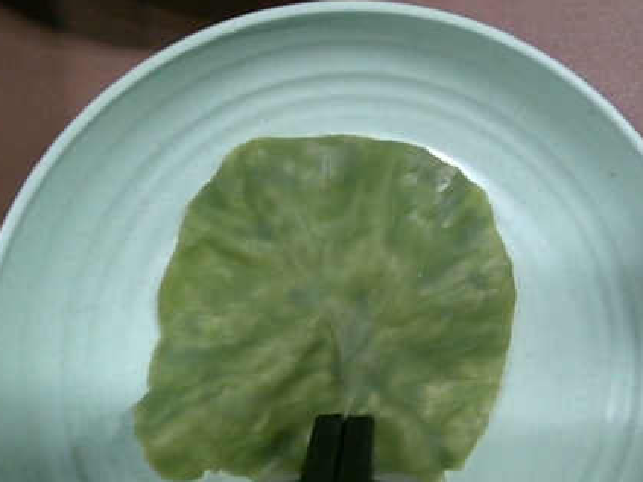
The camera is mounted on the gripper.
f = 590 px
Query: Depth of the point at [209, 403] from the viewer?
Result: 0.160 meters.
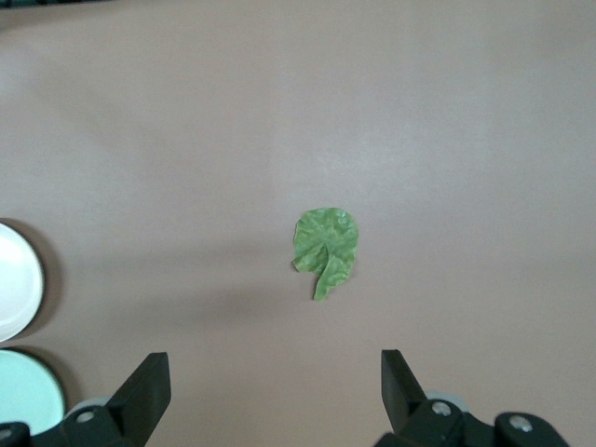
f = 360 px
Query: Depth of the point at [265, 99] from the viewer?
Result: 0.553 meters.
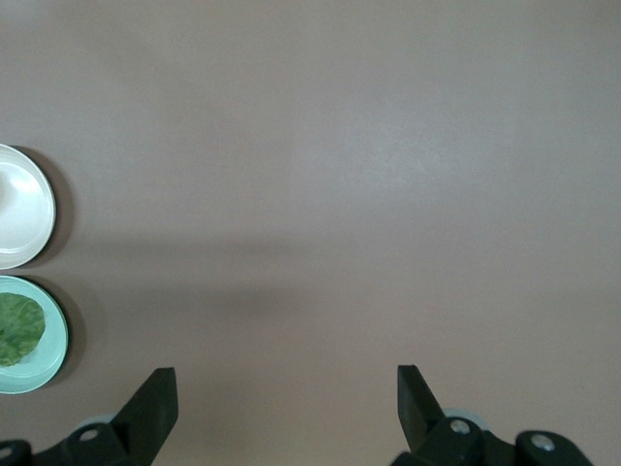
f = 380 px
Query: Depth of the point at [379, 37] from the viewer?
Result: 0.549 meters.
